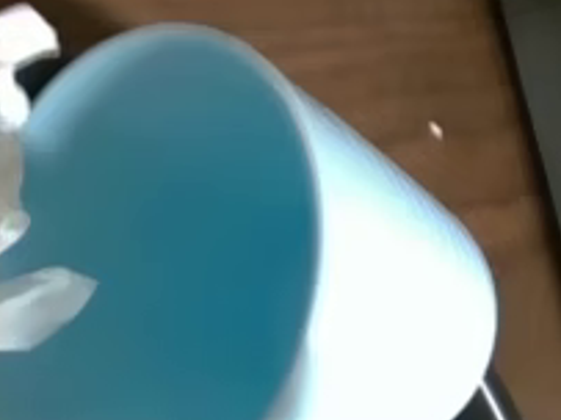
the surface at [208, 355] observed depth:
127 mm
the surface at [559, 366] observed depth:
339 mm
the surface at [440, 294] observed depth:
159 mm
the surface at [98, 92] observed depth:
144 mm
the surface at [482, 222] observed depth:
316 mm
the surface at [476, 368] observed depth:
181 mm
